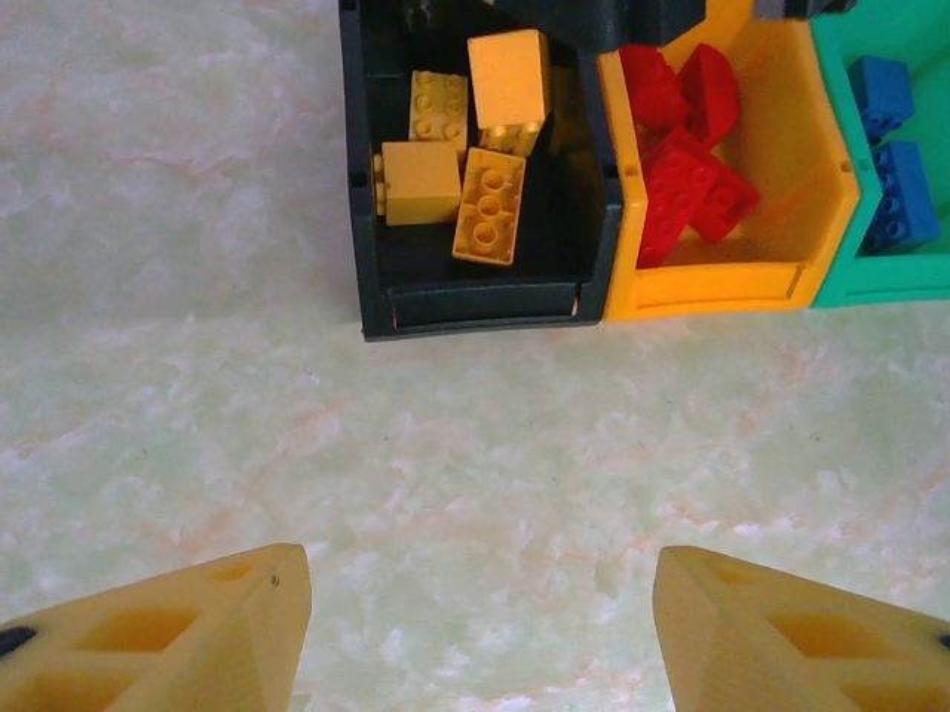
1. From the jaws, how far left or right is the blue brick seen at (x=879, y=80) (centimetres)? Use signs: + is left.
-24.5
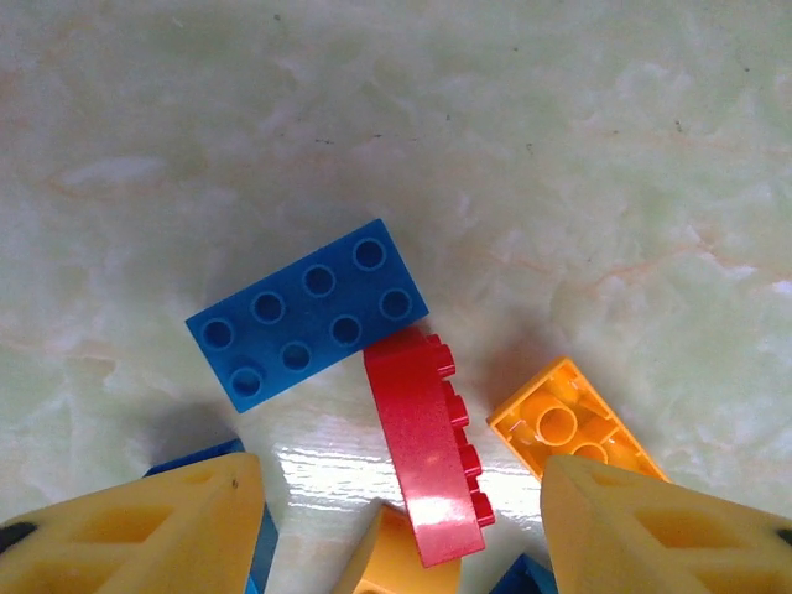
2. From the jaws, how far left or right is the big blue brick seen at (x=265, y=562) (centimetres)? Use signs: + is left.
4.3
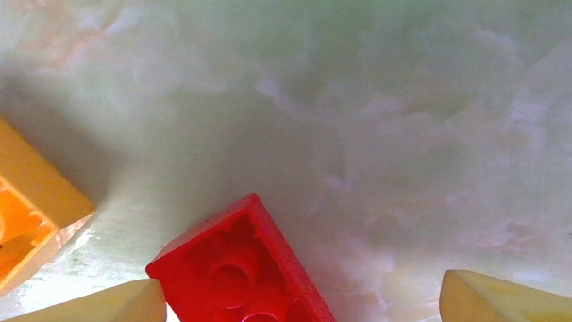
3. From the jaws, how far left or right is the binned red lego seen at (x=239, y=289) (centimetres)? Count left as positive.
1.6
